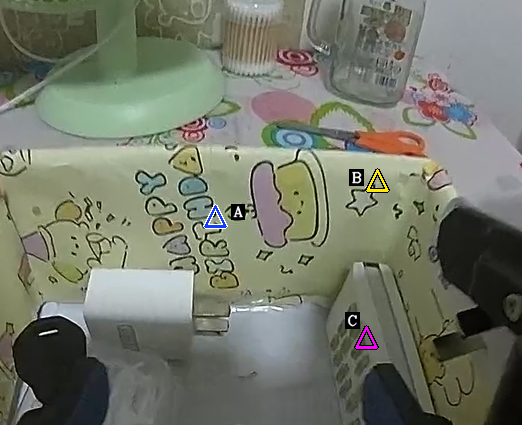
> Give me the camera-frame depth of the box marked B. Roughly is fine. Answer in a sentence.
From where the picture was taken, the box marked B is about 0.18 m away.
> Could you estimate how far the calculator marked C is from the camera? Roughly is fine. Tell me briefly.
The depth of the calculator marked C is 0.17 m.
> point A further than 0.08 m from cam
yep
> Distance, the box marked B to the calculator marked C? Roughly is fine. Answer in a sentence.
The distance from the box marked B to the calculator marked C is 0.06 m.
